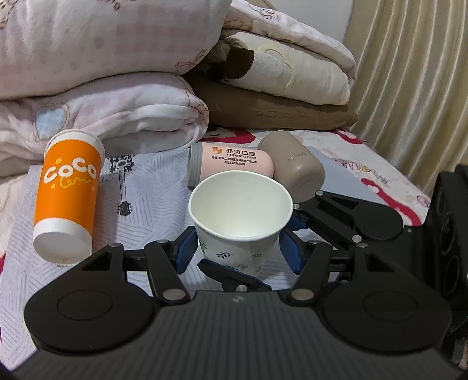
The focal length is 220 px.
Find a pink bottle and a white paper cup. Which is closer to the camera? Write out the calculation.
Pink bottle: at (230, 163), depth ~ 26.7 cm
White paper cup: at (238, 216), depth ~ 16.3 cm
Comparison: 16.3 < 26.7
Closer to the camera: white paper cup
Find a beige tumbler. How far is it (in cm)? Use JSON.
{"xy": [292, 166], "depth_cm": 28.1}
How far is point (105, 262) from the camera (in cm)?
8.3
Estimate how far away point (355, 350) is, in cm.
3.5
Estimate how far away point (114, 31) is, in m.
0.199
